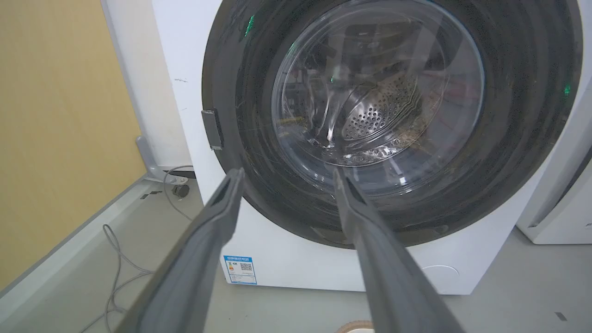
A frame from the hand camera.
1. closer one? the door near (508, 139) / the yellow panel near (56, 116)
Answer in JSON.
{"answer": "door"}
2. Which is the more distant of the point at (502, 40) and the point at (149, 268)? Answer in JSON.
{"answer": "point at (149, 268)"}
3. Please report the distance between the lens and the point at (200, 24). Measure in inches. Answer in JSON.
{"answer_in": 11.7}
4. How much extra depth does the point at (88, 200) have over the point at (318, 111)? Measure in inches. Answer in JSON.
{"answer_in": 15.0}
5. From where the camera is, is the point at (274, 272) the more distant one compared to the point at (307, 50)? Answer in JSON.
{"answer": true}
